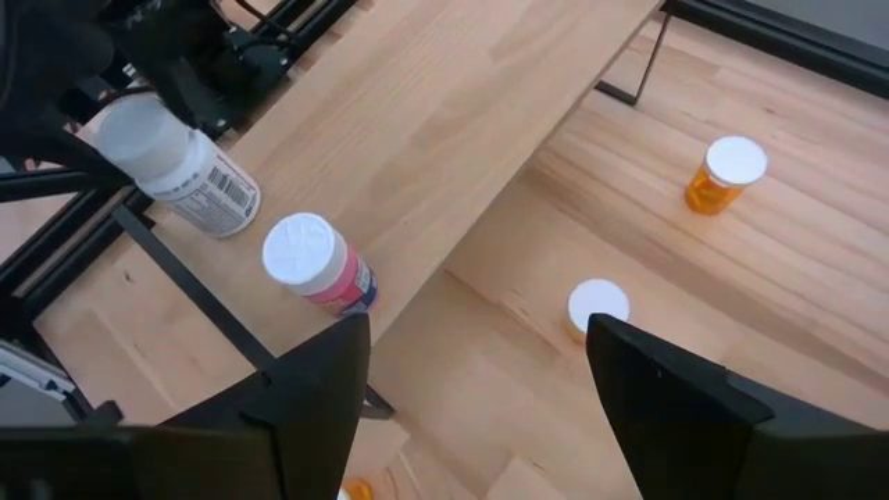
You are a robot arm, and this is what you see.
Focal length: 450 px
**Question:** If the photo were rotated 90 degrees clockwise, would the orange medicine bottle located at (736, 161) appear above or below the white-capped bottle located at (186, 174)?
**Answer:** Below

**Question:** If the photo were rotated 180 degrees, which side of the white-capped bottle located at (186, 174) would the orange medicine bottle located at (736, 161) be on, left or right?
**Answer:** Left

